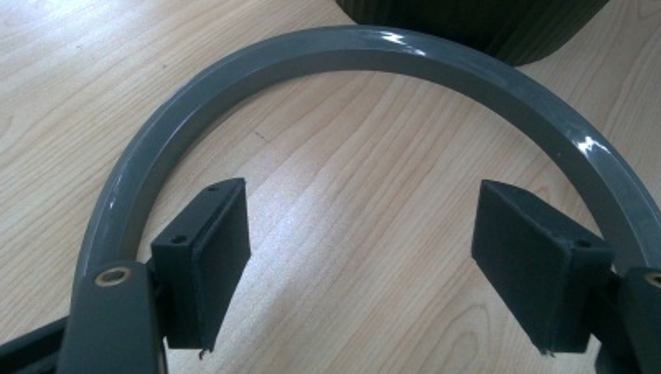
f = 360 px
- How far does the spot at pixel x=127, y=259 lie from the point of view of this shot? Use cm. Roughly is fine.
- approximately 15 centimetres
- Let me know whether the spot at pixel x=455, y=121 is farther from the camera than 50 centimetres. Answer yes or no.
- no
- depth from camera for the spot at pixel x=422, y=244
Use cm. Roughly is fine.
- approximately 17 centimetres
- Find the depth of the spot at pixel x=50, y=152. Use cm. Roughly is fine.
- approximately 18 centimetres
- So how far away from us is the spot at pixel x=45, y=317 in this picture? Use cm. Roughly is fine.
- approximately 14 centimetres
